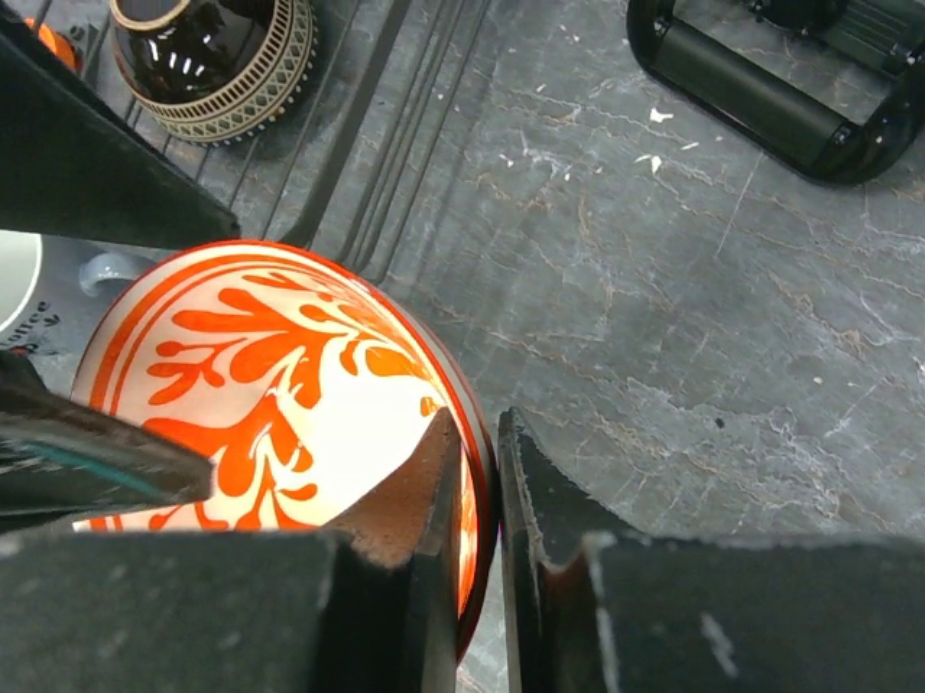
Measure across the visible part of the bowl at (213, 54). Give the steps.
Real span ≈ 9.3 cm
Edge pixels: (120, 72), (308, 72)
Span in pixels = 308 − 120 = 188 px
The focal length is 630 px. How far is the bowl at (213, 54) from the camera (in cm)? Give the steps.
Depth = focal length × real span ÷ span in pixels = 630 × 9.3 ÷ 188 = 31.2 cm
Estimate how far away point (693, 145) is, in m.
0.292
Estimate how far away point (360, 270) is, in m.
0.332
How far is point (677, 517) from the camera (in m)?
0.261
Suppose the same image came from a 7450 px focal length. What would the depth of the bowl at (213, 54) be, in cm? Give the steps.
Depth = focal length × real span ÷ span in pixels = 7450 × 9.3 ÷ 188 = 368.5 cm
